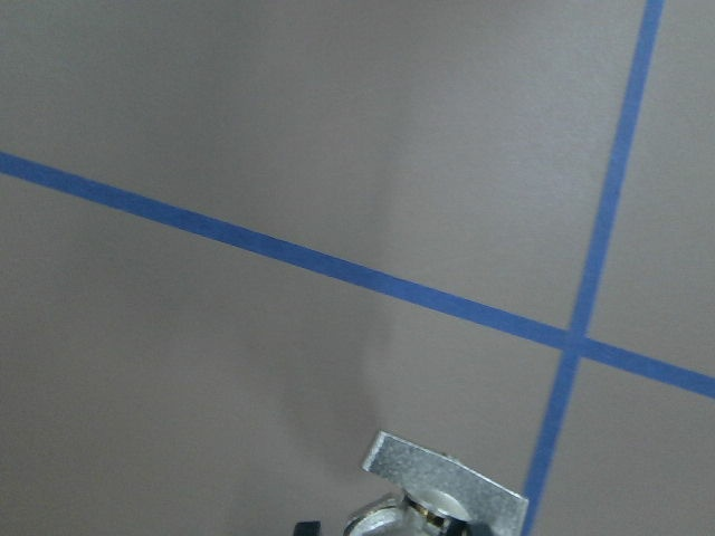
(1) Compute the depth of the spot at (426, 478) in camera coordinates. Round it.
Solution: ~16 cm
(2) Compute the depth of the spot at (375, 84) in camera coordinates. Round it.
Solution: ~27 cm
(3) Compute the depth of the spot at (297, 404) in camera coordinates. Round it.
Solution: ~25 cm
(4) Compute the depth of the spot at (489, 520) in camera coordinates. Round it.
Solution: ~16 cm
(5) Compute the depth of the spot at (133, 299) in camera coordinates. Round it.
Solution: ~25 cm
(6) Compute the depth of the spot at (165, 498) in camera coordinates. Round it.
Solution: ~24 cm
